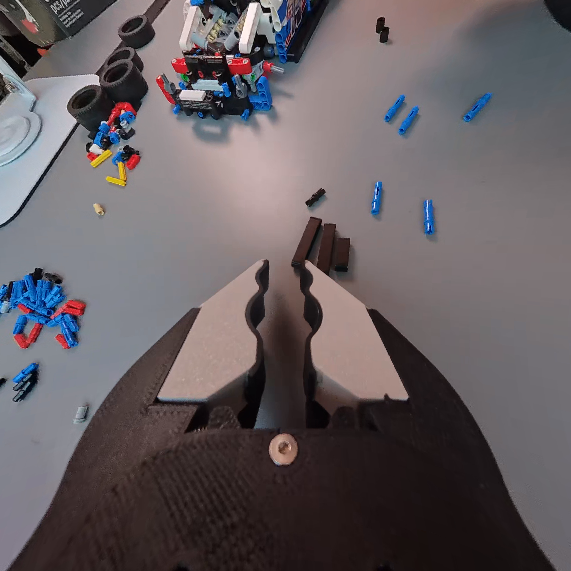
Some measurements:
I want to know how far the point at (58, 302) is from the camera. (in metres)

The depth of the point at (58, 302) is 0.194 m.

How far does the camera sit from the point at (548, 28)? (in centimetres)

The point at (548, 28) is at a depth of 18.5 cm.

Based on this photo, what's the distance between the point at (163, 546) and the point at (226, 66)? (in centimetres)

Measured in 3D, the distance from the point at (163, 546) to the point at (226, 66) is 29.1 cm.

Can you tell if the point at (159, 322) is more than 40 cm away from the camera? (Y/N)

N

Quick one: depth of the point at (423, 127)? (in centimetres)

From the lens, the point at (423, 127) is about 18.0 cm away.

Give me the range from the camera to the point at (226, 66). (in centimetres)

From the lens, the point at (226, 66) is about 21.0 cm away.

